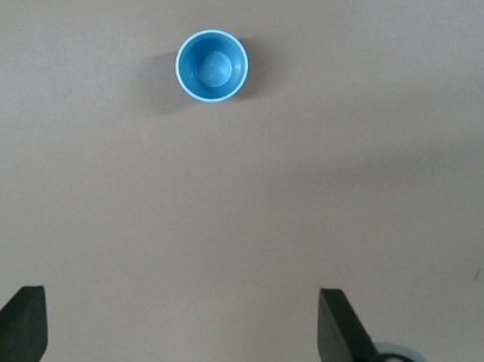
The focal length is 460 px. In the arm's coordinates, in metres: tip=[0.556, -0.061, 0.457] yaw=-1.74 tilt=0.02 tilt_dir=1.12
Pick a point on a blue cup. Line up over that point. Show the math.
Blue cup: at (211, 60)
Going straight down, the gripper lands at: (211, 161)
Gap right in the image ≈ 0.002 m
Gap up in the image ≈ 0.129 m
Image right, in the arm's axes = (cos(yaw), sin(yaw)) = (cos(-1.74), sin(-1.74)) = (-0.168, -0.986)
Image up, in the arm's axes = (-sin(yaw), cos(yaw)) = (0.986, -0.168)
Move = gap right × image right + gap up × image up = 0.002 × (-0.168, -0.986) + 0.129 × (0.986, -0.168) = (0.127, -0.024) m
Target = tip + move = (0.556, -0.061) + (0.127, -0.024) = (0.683, -0.085) m
Length of the move = √(0.127² + (-0.024)²) = 0.129 m
Already lined up (within 0.02 m)? 0.129 ≥ 0.02, so no
